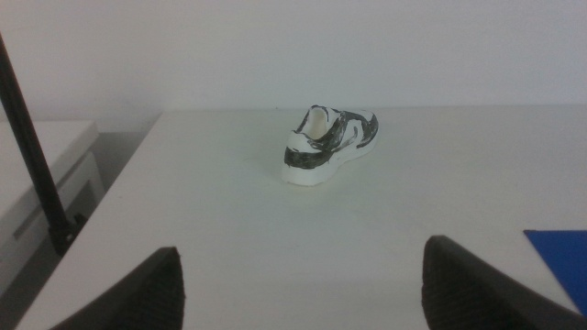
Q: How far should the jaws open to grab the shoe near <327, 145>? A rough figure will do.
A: 78 mm.
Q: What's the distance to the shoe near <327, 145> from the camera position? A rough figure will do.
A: 439 mm.
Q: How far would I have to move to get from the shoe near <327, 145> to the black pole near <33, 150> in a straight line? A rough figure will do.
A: 294 mm.
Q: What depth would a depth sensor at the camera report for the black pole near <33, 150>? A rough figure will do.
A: 411 mm.
